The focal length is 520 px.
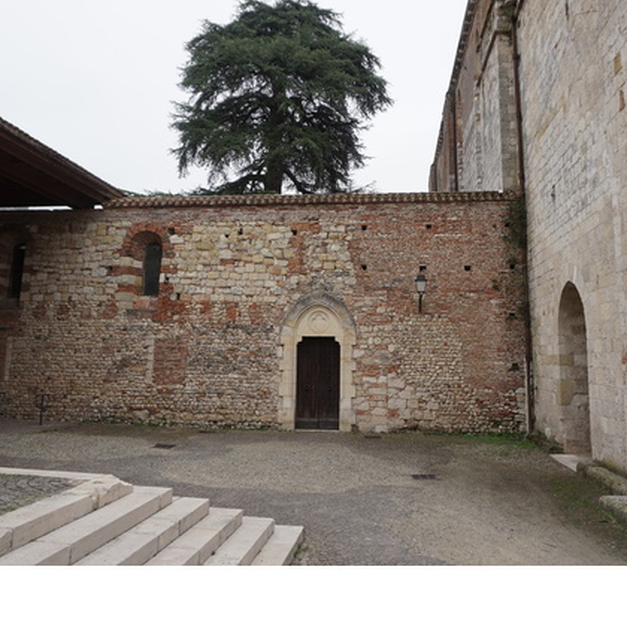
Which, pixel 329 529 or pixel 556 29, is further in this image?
pixel 556 29

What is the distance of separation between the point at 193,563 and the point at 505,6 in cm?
1194

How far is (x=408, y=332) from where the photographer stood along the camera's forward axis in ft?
36.0

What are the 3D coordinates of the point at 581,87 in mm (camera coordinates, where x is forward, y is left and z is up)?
(7031, -3853, 3244)

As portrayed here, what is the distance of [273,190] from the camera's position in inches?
753

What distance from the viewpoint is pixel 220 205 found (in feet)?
39.2

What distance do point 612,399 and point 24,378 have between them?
12.0 meters

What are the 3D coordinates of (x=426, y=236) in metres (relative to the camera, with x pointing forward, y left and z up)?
(11.08, -2.45, 1.67)

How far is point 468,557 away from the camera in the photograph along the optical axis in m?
4.62

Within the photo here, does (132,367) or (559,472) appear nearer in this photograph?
(559,472)

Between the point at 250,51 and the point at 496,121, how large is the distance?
36.4 feet

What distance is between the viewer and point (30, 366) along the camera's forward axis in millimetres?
12493

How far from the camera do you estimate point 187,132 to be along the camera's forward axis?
19.3m

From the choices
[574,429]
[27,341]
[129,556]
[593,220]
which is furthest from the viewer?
[27,341]

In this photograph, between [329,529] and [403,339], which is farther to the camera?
[403,339]

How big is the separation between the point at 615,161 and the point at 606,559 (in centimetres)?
423

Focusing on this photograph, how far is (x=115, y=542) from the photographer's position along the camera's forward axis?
4.30 metres

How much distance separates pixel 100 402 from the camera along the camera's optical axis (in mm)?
12060

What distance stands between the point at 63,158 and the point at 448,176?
14.3m

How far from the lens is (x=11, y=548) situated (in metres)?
3.76

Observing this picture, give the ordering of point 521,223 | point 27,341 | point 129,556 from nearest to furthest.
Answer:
point 129,556
point 521,223
point 27,341

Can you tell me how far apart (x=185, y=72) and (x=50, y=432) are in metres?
14.6

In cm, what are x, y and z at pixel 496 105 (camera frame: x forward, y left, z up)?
(1127, -416, 473)
